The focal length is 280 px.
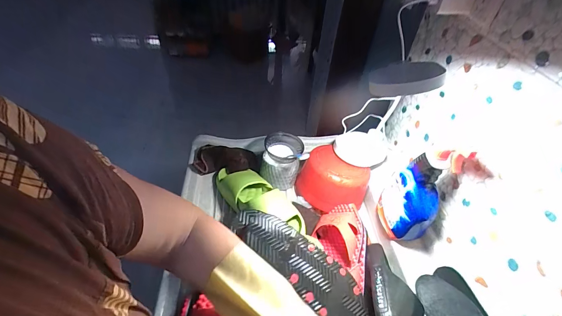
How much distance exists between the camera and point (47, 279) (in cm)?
17.5

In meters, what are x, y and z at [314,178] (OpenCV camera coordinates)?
(0.082, 0.049, 0.692)

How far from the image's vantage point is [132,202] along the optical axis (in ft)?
0.81

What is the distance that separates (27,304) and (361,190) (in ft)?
2.02

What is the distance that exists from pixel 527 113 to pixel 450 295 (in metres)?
0.33

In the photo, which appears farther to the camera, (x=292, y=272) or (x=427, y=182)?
(x=427, y=182)

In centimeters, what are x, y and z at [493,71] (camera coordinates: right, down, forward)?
(33.4, -13.6, 44.5)

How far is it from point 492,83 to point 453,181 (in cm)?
19.1

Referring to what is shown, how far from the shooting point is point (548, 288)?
373 millimetres

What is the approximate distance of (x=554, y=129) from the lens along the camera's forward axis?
14.29 inches

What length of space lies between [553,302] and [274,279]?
365 millimetres

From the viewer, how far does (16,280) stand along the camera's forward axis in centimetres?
15.9

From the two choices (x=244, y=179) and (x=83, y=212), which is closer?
(x=83, y=212)

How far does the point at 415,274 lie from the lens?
1.924ft

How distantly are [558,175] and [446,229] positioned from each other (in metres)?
0.24

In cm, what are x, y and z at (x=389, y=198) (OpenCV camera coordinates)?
(23.9, 9.0, 62.2)

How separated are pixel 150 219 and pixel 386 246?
510 mm

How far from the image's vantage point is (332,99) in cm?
149.3

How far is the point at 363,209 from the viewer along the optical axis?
73.0 cm

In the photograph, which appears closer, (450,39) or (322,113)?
(450,39)

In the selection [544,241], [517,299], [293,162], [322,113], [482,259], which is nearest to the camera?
[544,241]

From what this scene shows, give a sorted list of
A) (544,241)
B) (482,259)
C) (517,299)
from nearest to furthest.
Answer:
(544,241)
(517,299)
(482,259)

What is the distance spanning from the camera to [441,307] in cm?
50.5
